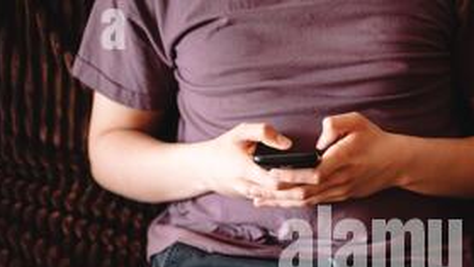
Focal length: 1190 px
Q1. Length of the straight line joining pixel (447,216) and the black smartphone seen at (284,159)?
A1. 0.25 m

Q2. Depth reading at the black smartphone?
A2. 1.19 m

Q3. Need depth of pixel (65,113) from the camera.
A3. 1.42 m

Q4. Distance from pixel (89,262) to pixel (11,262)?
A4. 0.09 m

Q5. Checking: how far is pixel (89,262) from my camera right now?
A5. 1.37 m

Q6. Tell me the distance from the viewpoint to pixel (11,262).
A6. 1.35 m

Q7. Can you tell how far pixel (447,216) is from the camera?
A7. 1.37 m

